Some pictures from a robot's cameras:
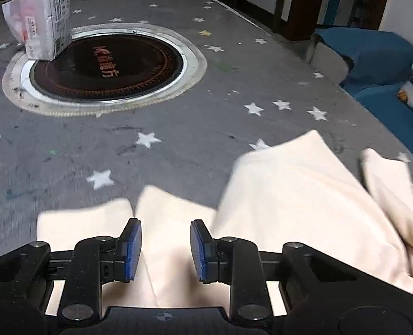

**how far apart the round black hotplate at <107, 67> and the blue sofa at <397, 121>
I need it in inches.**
44.0

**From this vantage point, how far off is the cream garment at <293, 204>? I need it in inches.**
10.2

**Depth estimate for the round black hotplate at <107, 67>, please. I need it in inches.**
16.2

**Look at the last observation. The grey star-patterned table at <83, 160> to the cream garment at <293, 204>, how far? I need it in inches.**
7.8

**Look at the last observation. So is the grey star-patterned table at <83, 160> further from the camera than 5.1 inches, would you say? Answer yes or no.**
yes

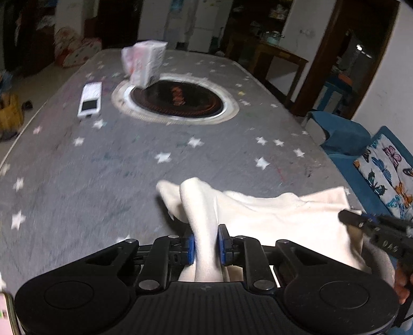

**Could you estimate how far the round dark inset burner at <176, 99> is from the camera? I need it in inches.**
17.9

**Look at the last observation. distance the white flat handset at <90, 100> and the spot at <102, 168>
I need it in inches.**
8.1

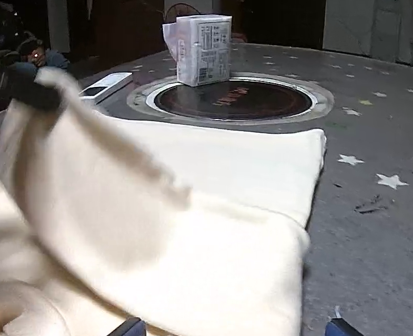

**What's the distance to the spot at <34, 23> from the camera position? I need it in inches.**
168.0

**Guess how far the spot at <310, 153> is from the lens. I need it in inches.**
13.9

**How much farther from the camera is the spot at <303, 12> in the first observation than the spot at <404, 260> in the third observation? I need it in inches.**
78.8

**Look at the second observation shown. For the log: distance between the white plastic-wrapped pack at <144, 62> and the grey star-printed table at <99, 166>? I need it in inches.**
12.2

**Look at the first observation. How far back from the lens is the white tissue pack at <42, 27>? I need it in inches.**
14.5

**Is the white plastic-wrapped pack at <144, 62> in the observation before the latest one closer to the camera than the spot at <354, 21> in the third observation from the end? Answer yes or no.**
yes

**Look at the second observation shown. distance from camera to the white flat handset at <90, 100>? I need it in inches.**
13.8

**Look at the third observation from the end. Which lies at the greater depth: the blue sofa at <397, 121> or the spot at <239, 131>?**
blue sofa at <397, 121>

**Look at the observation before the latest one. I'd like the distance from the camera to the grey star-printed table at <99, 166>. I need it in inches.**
9.8

